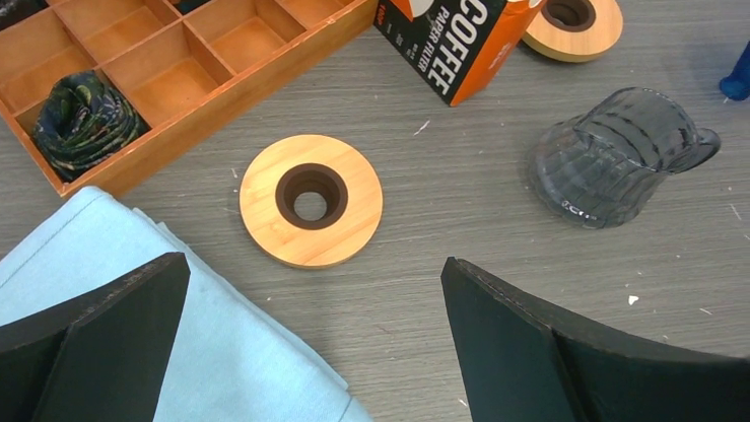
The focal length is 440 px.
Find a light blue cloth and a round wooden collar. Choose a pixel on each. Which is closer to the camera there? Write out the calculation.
Light blue cloth: pixel (255, 398), depth: about 28.5 cm
Round wooden collar: pixel (305, 164), depth: about 37.8 cm
Depths: 28.5 < 37.8
Closer: light blue cloth
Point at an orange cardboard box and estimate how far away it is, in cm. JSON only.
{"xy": [455, 12], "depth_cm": 36.6}
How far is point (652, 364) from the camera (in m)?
0.057
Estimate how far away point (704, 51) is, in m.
0.492
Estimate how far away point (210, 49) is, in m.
0.391
